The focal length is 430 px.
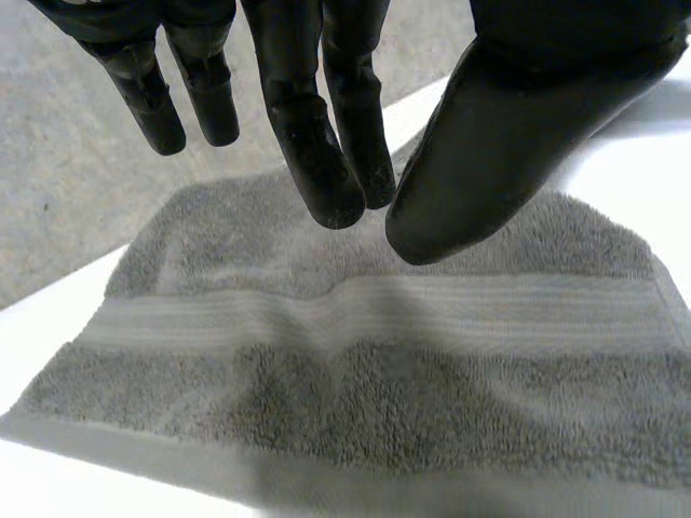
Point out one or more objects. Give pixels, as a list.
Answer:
- woven band (366,313)

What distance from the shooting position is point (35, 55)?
562 mm

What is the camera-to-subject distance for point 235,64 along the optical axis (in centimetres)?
68.5

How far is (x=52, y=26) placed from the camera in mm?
564

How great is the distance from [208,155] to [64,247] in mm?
259

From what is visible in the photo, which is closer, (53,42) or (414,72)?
(53,42)

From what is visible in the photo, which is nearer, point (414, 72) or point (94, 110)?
point (94, 110)

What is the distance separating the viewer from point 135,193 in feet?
2.17

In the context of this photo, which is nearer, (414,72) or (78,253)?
(78,253)

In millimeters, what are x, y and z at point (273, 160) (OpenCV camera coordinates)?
(-130, -183, 756)

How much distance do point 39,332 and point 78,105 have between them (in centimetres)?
32.3

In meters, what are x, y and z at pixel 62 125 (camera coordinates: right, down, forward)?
(-0.402, -0.194, 0.593)

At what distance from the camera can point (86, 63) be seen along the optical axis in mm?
590

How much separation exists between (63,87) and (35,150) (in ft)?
0.31

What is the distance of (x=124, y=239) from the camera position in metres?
0.67

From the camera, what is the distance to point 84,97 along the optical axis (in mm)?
599

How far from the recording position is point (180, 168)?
2.244 feet

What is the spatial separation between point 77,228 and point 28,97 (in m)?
0.18
